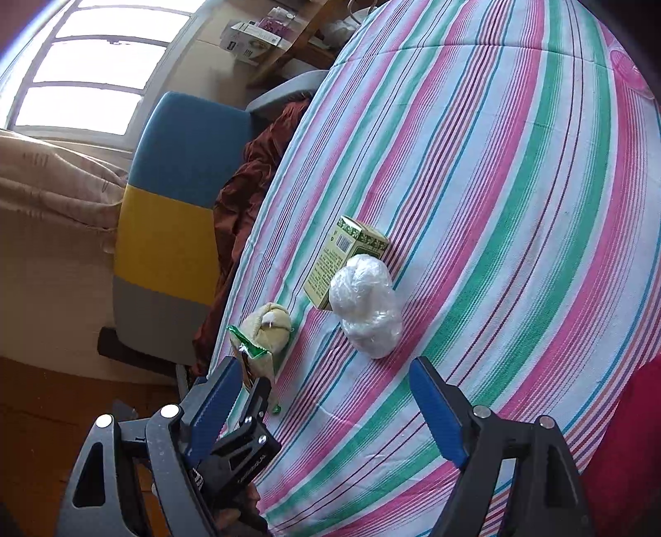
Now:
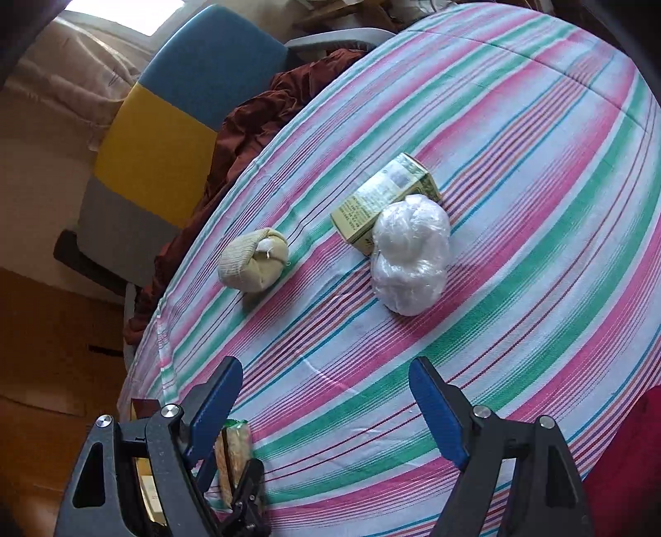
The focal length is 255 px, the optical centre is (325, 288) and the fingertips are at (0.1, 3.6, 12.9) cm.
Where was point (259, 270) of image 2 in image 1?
[267, 338]
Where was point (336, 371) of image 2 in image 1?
[343, 412]
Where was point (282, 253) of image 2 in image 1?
[284, 321]
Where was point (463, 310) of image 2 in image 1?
[425, 340]
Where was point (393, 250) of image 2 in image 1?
[345, 312]
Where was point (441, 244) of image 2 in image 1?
[384, 294]
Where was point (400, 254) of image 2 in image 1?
[352, 313]
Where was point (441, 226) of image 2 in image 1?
[378, 280]
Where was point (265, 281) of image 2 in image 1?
[274, 346]
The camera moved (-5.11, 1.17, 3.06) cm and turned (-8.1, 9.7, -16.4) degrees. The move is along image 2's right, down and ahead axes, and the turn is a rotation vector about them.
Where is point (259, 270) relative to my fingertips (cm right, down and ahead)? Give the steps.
Same point in image 1: (267, 338)
Lens distortion: small
Without the rotation = (267, 338) rotated by (8.1, -9.7, 16.4) degrees = (214, 278)
Shift in x = 214 - 259 = -45 px
Pixels from centre = 214 - 325 = -111 px
Depth = (focal length * move right - pixels from centre * move ahead) / shift = (255 * (-5.11) - (-111) * 3.06) / (-45) = (-1303.05 - (-339.66)) / (-45) = -963.39 / (-45) = 21.4 cm
Right of the camera = (x - centre x) * depth / focal length = (259 - 325) * 21.4 / 255 = -5.5 cm
Down from the camera = (y - centre y) * depth / focal length = (270 - 288) * 21.4 / 255 = -1.5 cm
Offset = (right, down, depth) - fingertips = (-5.5, -1.5, 21.4) - (0.1, 3.6, 12.9) = (-5.6, -5.1, 8.5) cm
Between the fingers? no
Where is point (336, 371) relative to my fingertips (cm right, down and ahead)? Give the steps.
Same point in image 1: (343, 412)
Lens distortion: small
Without the rotation = (343, 412) rotated by (8.1, -9.7, 16.4) degrees = (271, 366)
Shift in x = 271 - 336 = -65 px
Pixels from centre = 271 - 325 = -54 px
Depth = (focal length * move right - pixels from centre * move ahead) / shift = (255 * (-5.11) - (-54) * 3.06) / (-65) = (-1303.05 - (-165.24)) / (-65) = -1137.81 / (-65) = 17.5 cm
Right of the camera ~ 0.8 cm
Down from the camera ~ 5.9 cm
Offset = (right, down, depth) - fingertips = (0.8, 5.9, 17.5) - (0.1, 3.6, 12.9) = (0.7, 2.3, 4.6) cm
Between the fingers? no
